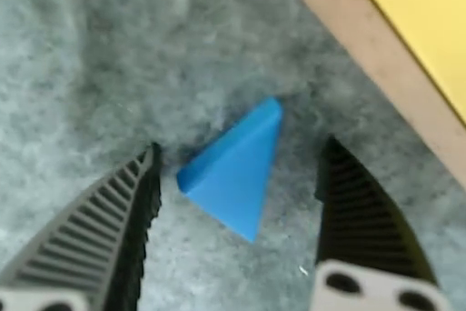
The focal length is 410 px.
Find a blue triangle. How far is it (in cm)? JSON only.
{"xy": [235, 175], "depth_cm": 11.6}
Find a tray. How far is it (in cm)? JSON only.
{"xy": [353, 20], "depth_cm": 9.5}
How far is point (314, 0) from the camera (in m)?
0.092
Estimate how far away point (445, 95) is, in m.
0.109
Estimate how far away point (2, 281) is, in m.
0.079
